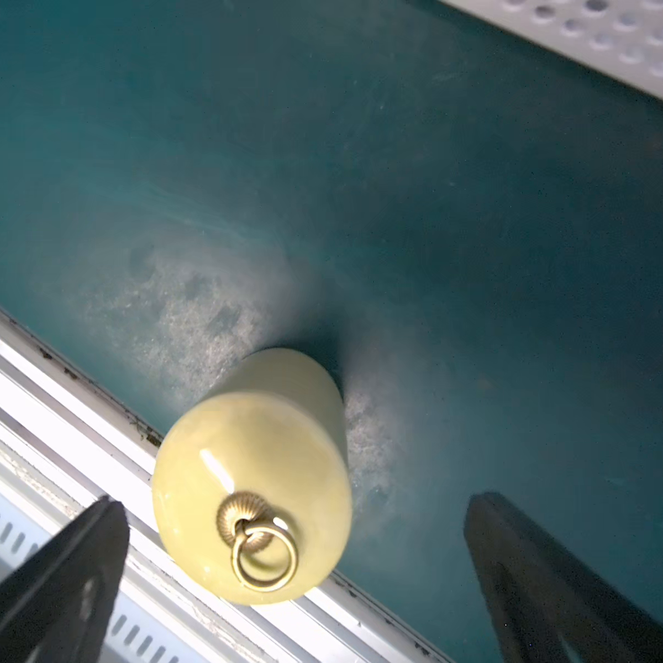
Q: How far is it from the fingertips to the canister located at (253, 460) (mm)? A rough figure will do.
A: Approximately 43 mm.
